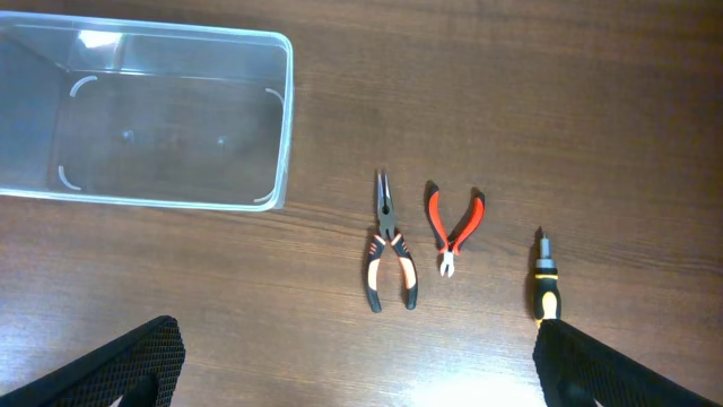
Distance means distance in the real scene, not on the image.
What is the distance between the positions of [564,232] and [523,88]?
0.196 meters

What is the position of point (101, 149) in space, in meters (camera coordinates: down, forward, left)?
(-0.066, 0.456, 0.323)

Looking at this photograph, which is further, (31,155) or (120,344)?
(31,155)

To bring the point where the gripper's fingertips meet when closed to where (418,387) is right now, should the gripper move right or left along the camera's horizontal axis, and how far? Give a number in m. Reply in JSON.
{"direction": "right", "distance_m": 0.072}

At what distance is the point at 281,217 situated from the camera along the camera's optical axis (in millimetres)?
454

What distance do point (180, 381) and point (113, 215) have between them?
0.708 feet

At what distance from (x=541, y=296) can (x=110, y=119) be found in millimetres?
575

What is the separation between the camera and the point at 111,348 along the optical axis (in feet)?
0.240

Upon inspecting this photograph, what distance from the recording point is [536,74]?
491mm

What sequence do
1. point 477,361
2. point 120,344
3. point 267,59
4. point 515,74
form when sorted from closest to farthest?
point 120,344
point 267,59
point 477,361
point 515,74

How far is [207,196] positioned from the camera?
454 millimetres

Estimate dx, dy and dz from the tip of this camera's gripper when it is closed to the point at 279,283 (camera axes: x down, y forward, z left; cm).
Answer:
(6.3, 34.9, 9.5)

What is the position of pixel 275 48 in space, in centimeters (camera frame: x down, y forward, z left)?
(-16.2, 38.5, 8.7)

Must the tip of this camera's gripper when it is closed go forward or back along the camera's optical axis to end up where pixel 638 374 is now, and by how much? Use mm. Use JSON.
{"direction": "back", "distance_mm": 30}

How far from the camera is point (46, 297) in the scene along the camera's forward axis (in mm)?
432

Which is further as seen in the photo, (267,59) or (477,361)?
(477,361)

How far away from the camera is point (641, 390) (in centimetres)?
6.1

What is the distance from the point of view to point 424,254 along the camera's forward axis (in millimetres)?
454

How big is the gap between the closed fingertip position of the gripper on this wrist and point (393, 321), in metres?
0.367

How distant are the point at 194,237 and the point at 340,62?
11.42 inches

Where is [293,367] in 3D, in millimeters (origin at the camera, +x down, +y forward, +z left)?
(196, 433, 77)

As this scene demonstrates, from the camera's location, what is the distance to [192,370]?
0.428 metres

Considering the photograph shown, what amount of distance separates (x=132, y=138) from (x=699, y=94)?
75.3 centimetres

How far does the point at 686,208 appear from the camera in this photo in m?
0.473

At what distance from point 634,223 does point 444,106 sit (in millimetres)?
287

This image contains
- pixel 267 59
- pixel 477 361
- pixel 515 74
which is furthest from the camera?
pixel 515 74
